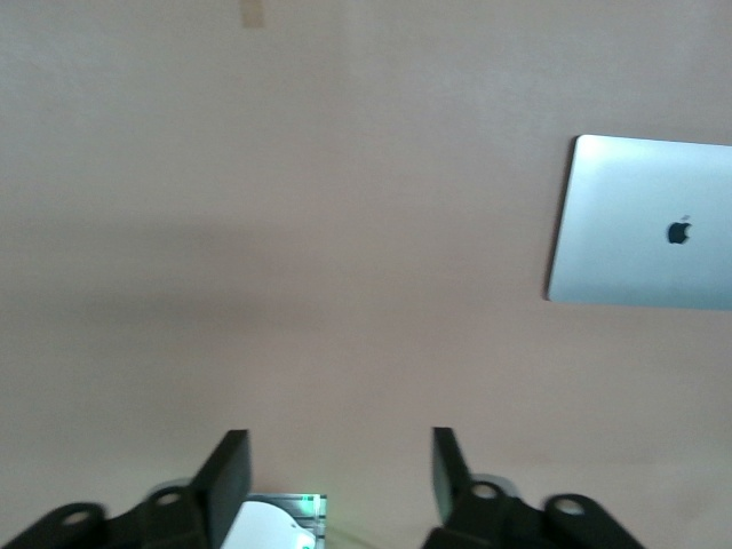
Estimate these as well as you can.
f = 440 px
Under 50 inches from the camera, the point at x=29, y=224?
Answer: Yes
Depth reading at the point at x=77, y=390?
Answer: The depth is 23.5 inches.
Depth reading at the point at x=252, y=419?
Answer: Roughly 24.5 inches.
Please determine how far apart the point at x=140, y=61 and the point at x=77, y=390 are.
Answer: Best guess: 17.0 inches.
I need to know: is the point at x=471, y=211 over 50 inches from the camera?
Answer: No
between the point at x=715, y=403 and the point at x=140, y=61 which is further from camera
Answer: The point at x=715, y=403 is further away.
